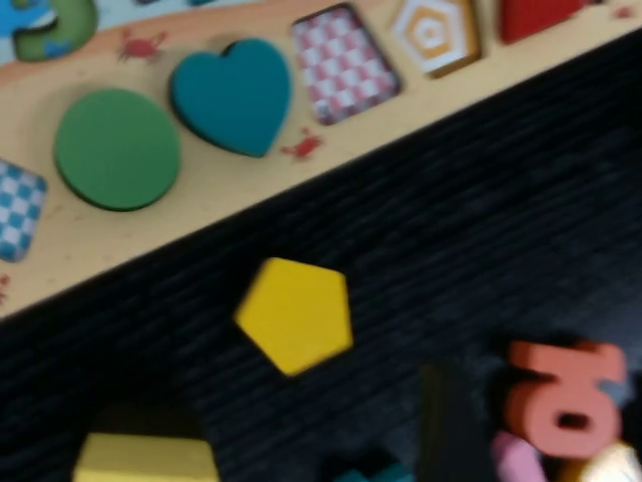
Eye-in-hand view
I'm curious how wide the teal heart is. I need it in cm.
3.5cm.

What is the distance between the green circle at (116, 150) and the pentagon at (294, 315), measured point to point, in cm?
7.0cm.

